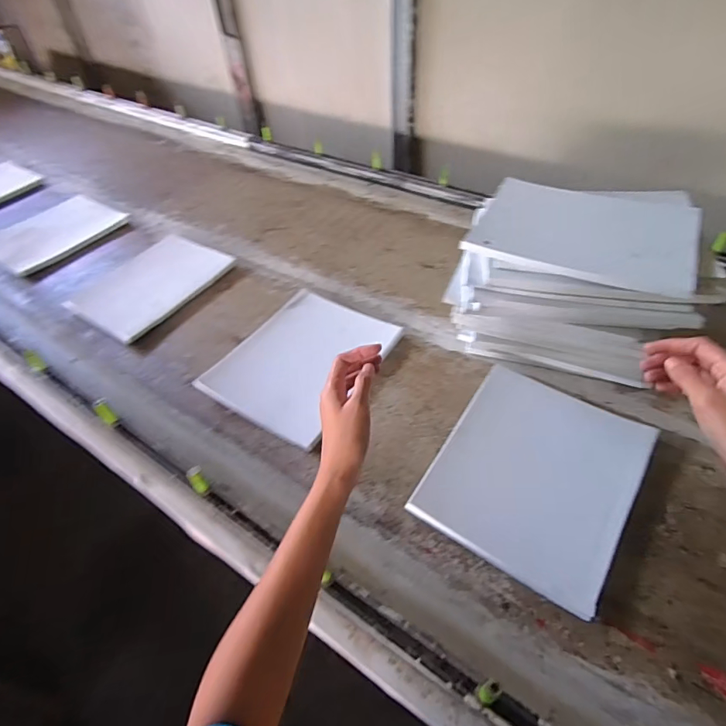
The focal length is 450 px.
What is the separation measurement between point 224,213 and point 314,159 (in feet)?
1.062

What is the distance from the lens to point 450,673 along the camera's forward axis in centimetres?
42.6

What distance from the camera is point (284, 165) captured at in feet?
4.096

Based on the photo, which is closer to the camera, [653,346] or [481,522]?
[653,346]

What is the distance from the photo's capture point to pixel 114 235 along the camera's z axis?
104.8 centimetres

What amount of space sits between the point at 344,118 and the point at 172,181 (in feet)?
2.086

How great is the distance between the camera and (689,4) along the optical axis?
0.972 meters

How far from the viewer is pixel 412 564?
522mm

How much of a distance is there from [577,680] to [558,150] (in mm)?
1326

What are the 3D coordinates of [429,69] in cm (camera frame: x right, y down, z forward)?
(19.1, -84.7, 129.3)

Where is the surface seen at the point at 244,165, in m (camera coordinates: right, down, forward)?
(-0.342, -0.570, 1.291)

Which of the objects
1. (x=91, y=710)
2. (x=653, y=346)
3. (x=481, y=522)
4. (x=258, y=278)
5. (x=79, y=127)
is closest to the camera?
(x=653, y=346)

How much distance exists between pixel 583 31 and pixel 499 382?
41.10 inches

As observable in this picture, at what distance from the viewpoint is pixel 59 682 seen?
111.5 centimetres

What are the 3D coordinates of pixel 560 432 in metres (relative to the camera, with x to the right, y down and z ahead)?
(0.265, 0.093, 0.601)

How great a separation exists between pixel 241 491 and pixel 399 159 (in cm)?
126.2

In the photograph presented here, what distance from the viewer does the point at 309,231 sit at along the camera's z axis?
1010 millimetres

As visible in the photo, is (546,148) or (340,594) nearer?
(340,594)

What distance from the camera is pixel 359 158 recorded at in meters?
1.554

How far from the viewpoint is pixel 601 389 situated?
2.211 ft

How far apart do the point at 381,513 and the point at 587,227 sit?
1.563 feet

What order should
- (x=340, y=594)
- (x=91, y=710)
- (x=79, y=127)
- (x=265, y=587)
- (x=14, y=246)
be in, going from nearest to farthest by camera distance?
(x=265, y=587)
(x=340, y=594)
(x=14, y=246)
(x=91, y=710)
(x=79, y=127)

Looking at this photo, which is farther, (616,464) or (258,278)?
(258,278)
